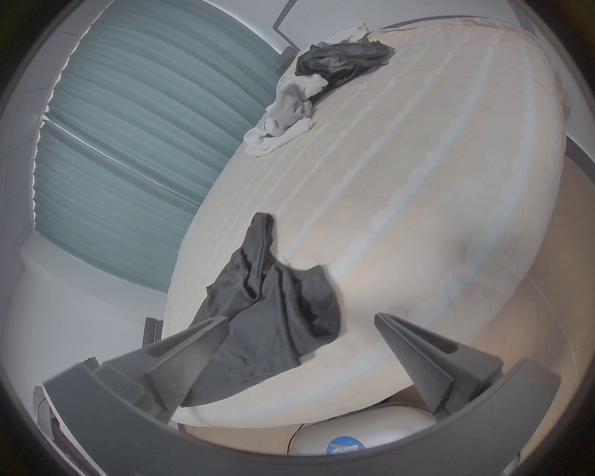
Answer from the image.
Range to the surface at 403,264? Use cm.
about 10.6 centimeters

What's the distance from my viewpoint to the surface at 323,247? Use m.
about 0.168 meters

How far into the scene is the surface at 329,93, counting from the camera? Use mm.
about 344 millimeters

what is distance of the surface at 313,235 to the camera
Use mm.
about 186 millimeters

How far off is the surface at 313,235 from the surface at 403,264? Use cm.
about 10.3 centimeters

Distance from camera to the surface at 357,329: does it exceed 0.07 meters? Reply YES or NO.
YES

